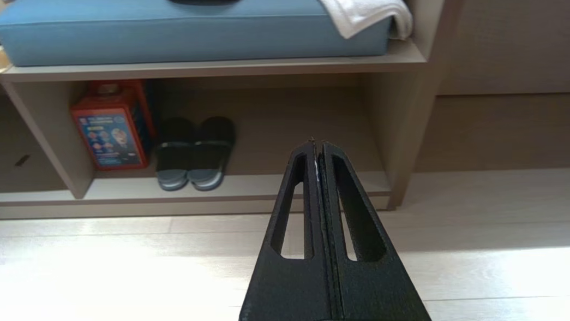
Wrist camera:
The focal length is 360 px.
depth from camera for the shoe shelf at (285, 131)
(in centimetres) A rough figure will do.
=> Its depth is about 108 centimetres.
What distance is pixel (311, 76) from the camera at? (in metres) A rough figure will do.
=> 1.21 metres or so.
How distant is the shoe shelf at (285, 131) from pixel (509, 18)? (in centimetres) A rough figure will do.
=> roughly 81 centimetres
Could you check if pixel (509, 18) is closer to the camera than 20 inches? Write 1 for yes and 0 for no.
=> 0
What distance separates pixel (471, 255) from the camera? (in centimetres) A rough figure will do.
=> It's roughly 84 centimetres from the lens.
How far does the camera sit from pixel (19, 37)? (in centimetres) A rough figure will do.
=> It's roughly 63 centimetres from the lens.
